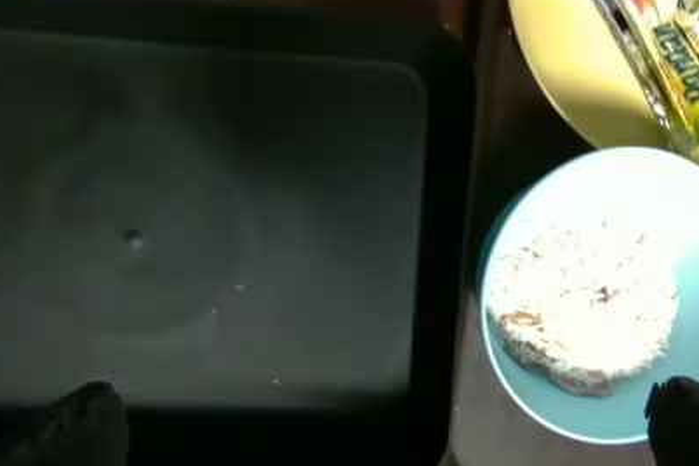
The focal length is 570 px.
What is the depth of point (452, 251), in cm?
23.9
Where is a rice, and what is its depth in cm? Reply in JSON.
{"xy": [581, 284], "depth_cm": 26.9}
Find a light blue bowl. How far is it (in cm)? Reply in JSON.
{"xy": [644, 188], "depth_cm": 25.3}
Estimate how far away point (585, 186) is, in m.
0.252
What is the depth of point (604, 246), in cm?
26.9
